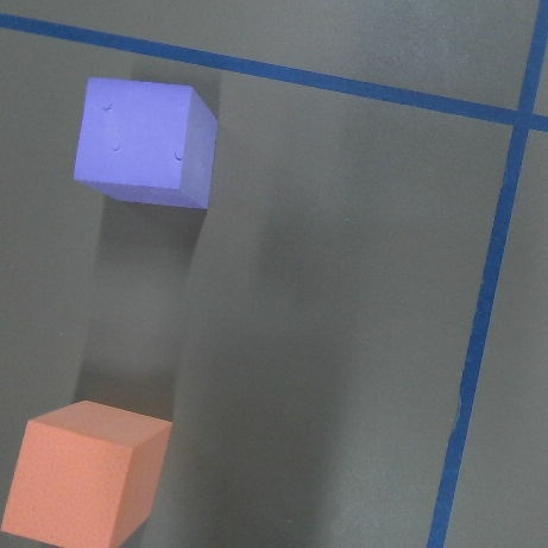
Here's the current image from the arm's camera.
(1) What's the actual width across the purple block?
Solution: 8.0 centimeters
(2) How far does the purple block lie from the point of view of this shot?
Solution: 31.0 centimeters
